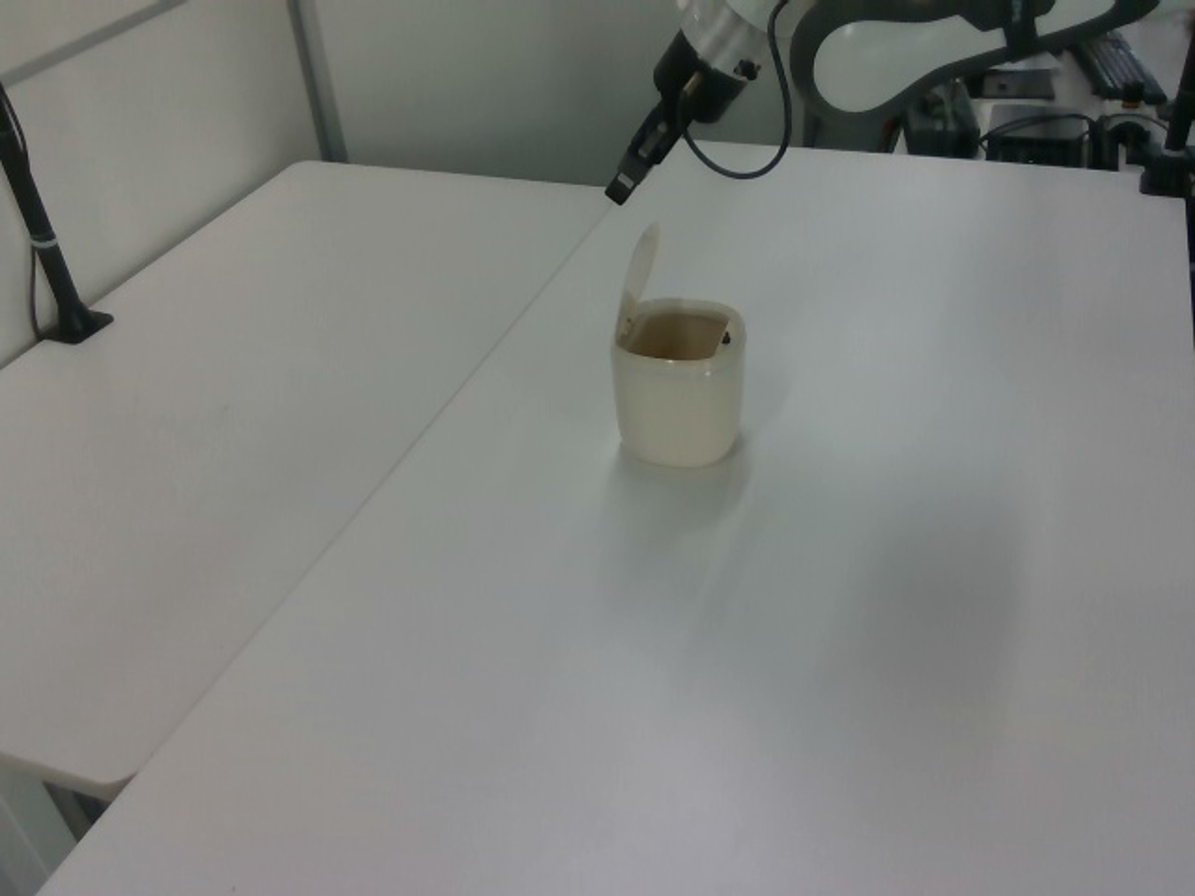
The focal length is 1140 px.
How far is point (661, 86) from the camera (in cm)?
98.8
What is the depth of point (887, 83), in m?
0.830
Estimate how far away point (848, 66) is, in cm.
82.6
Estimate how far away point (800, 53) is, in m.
0.853
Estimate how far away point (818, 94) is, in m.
0.852
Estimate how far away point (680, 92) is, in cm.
97.9
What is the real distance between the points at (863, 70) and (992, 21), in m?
0.092
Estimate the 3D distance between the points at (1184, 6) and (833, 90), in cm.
24.9
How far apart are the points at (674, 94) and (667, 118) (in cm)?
2.3
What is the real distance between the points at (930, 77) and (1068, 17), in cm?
9.7
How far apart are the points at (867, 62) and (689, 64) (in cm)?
18.8
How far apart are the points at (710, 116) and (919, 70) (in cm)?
21.9
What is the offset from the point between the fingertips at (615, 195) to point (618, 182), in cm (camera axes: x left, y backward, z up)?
-0.3, 2.6, 0.7
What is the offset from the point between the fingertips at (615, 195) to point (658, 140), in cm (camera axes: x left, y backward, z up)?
-3.7, 8.3, 3.0
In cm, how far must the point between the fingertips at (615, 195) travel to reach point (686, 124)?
10.3
